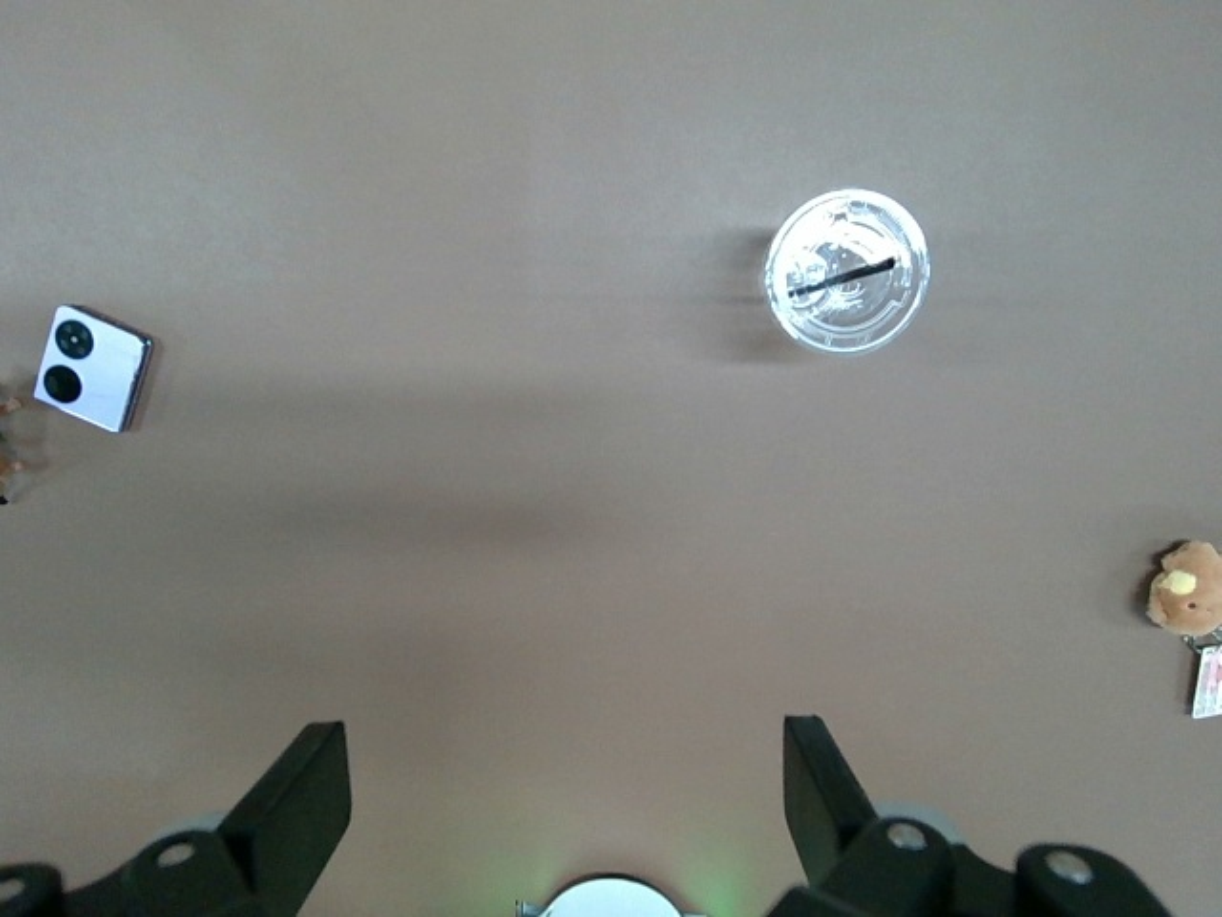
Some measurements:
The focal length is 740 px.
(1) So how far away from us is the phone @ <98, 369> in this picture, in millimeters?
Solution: Looks like 598 mm.
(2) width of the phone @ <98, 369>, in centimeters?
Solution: Best guess: 8.1 cm.
